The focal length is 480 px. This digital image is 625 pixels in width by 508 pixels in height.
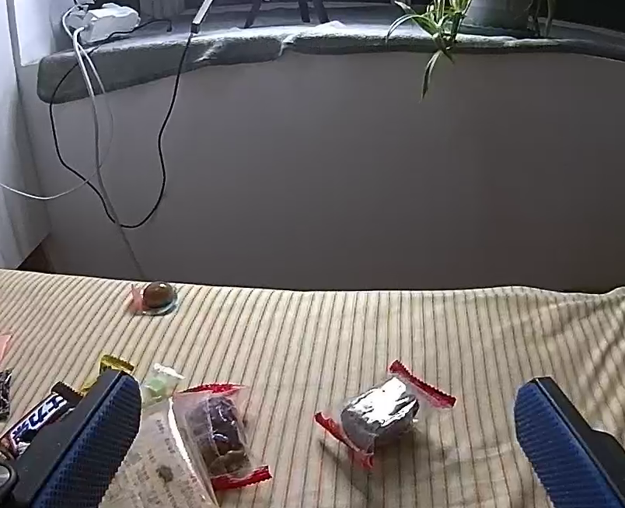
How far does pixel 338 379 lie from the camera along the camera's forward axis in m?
0.333

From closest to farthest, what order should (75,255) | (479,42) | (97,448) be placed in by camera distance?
(97,448)
(479,42)
(75,255)

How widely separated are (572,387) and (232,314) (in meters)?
0.277

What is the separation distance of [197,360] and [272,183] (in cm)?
42.1

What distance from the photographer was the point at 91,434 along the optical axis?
83 millimetres

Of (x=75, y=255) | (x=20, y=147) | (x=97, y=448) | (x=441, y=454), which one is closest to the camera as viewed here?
(x=97, y=448)

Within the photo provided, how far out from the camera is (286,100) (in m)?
0.662

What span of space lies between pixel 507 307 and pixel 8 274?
505 millimetres

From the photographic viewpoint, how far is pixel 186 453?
0.752 ft

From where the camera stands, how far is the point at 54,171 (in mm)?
738

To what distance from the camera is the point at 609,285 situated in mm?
793

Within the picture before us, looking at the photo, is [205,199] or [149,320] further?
[205,199]

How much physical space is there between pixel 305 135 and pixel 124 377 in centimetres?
61.8

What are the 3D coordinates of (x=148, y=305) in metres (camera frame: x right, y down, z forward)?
(-0.145, 0.045, 0.405)

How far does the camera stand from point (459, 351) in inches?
13.71

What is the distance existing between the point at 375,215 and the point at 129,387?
0.661 m

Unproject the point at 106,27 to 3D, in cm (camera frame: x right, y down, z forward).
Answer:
(-34.8, -37.8, 68.9)

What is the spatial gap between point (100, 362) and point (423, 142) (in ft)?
1.751

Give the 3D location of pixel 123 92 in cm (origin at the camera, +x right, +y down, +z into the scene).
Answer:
(-29.1, -24.5, 66.5)

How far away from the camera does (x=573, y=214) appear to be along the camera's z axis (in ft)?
2.367

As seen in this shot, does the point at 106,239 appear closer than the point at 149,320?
No

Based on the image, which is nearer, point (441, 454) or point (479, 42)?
point (441, 454)

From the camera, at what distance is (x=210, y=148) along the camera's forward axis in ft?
2.311
